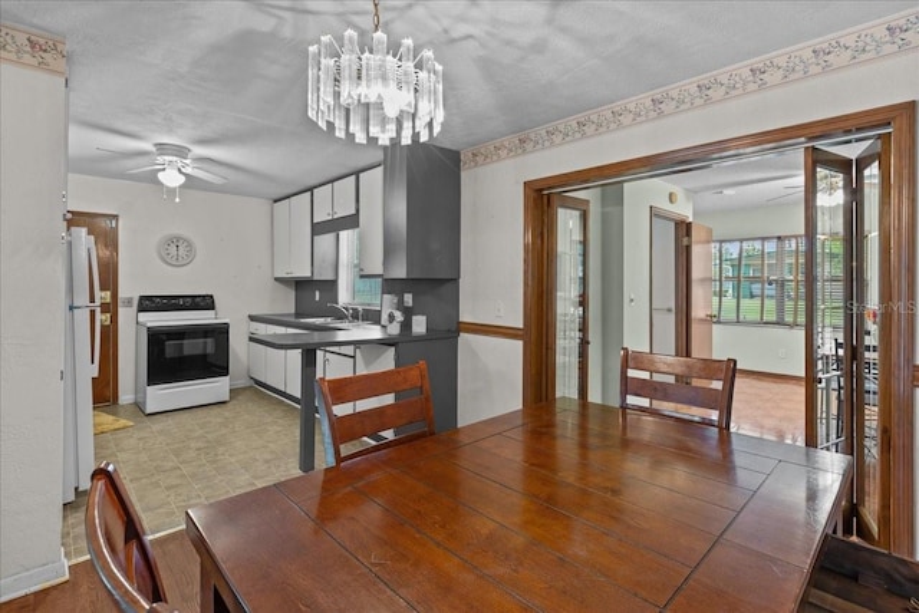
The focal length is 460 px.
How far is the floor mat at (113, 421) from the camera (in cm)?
404.7
